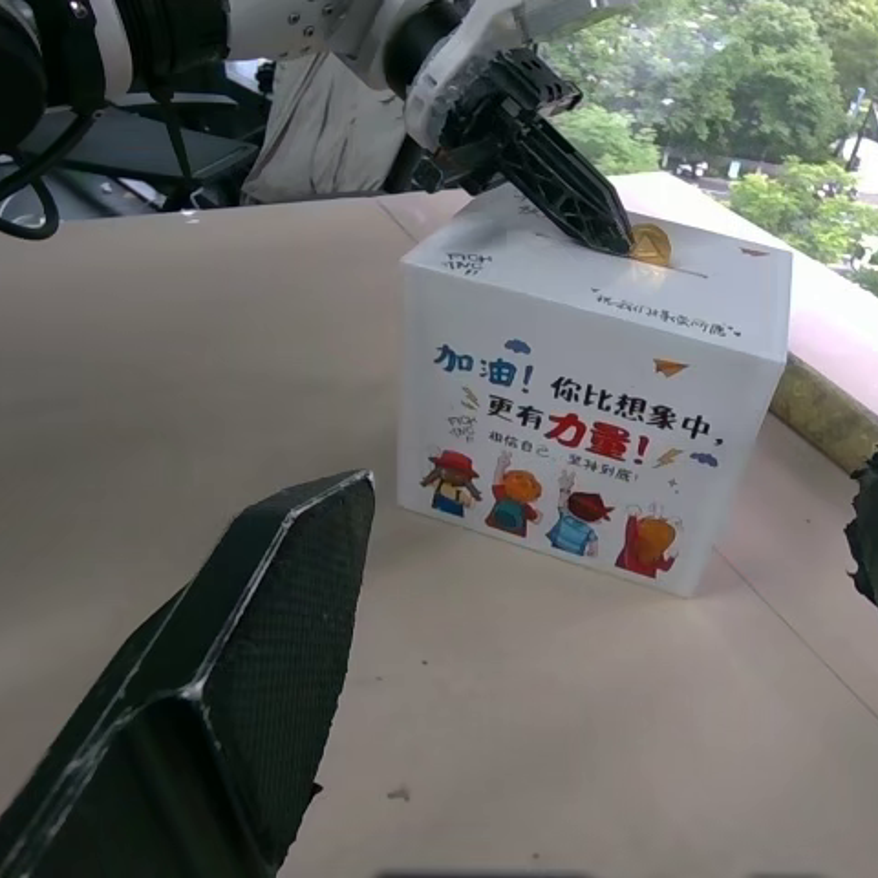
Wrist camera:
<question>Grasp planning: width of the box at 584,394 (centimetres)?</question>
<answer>15.6 centimetres</answer>
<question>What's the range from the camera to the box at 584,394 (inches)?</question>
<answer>12.0 inches</answer>
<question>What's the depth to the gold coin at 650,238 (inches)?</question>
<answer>13.7 inches</answer>
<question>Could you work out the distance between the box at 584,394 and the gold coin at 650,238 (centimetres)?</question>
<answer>9.5 centimetres</answer>
